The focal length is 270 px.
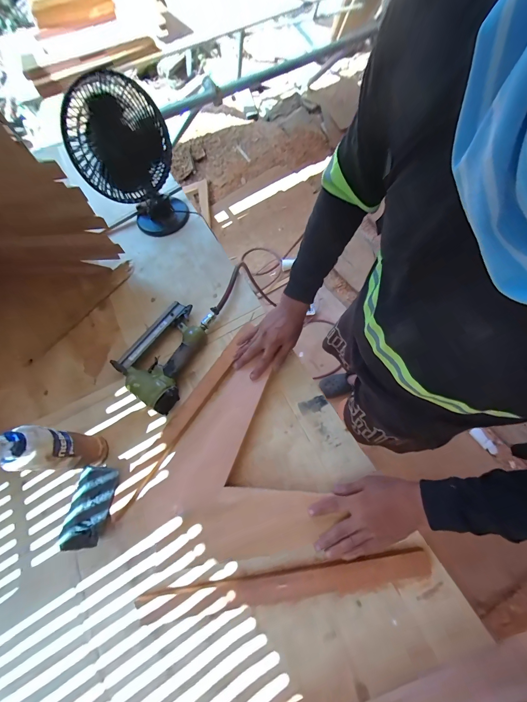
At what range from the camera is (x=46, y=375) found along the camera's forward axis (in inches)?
23.64

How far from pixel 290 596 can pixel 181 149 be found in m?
2.486

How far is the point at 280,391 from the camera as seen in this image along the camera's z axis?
56.6cm

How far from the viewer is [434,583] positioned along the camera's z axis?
1.417 feet

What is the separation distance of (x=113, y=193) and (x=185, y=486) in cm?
62.0

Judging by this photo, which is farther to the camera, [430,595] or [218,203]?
[218,203]

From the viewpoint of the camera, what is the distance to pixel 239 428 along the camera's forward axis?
507 millimetres

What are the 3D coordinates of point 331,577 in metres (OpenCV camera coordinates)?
(0.109, 0.363, 0.436)

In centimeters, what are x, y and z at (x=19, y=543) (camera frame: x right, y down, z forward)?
(-43.5, 34.3, 48.5)

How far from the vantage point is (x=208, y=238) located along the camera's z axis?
2.459 feet

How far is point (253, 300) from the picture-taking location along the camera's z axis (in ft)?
2.176

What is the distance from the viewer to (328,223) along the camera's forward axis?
502 millimetres

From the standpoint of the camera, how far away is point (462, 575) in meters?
1.073

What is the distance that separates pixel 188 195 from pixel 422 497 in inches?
91.22

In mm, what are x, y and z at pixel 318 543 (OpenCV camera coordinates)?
(88, 305, 432)

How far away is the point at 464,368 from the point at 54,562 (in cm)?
69.3

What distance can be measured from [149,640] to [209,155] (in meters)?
2.698

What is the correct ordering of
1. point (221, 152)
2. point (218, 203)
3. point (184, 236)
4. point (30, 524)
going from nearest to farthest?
point (30, 524)
point (184, 236)
point (218, 203)
point (221, 152)

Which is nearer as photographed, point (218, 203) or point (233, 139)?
point (218, 203)

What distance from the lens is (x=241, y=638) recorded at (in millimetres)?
425

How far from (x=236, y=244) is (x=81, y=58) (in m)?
1.061

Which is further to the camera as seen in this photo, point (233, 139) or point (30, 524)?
point (233, 139)

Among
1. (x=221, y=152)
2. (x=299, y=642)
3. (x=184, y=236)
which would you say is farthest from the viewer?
(x=221, y=152)
